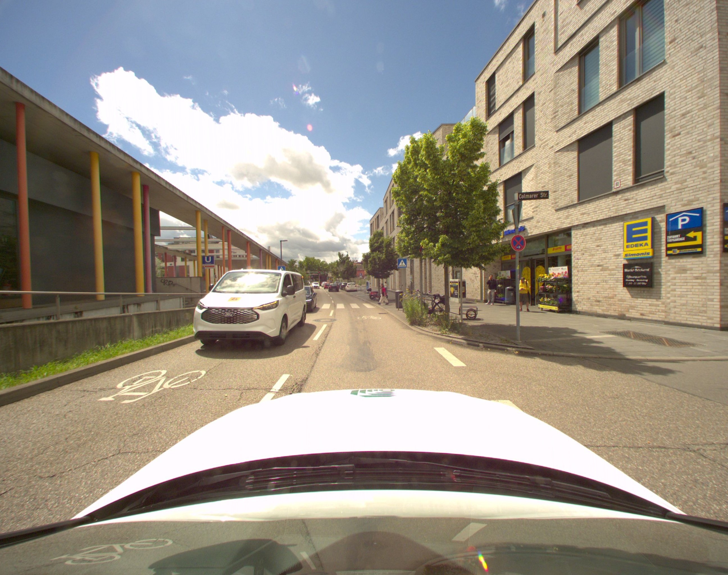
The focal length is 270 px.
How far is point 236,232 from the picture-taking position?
24.4m

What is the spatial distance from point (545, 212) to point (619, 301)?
16.3 feet

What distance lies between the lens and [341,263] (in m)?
50.7

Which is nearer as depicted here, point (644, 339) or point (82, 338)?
point (82, 338)

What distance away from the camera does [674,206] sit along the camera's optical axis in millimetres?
8010

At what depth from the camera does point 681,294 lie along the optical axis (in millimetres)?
7875

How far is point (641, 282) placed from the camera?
8.85 metres

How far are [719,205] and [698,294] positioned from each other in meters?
2.33

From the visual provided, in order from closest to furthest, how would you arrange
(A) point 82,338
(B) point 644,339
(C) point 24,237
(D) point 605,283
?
(A) point 82,338 < (B) point 644,339 < (C) point 24,237 < (D) point 605,283

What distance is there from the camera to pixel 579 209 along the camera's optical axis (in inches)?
430

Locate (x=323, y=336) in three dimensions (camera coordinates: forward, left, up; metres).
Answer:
(8.01, 1.34, -1.47)

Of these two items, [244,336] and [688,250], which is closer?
[244,336]

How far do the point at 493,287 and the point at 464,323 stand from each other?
7.54 m

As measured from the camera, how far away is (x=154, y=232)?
47.6ft

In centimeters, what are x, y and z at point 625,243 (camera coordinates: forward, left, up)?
(924, -871, 141)

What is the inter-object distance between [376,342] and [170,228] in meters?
23.3

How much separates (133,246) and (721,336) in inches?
762

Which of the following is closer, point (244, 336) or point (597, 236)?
point (244, 336)

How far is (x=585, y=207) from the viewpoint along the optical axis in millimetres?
10642

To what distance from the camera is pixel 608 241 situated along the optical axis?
9.93 metres

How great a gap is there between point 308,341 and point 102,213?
398 inches

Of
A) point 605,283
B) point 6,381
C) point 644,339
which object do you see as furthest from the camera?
point 605,283

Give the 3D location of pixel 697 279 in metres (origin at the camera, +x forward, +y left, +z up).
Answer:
(7.54, -9.11, 0.17)
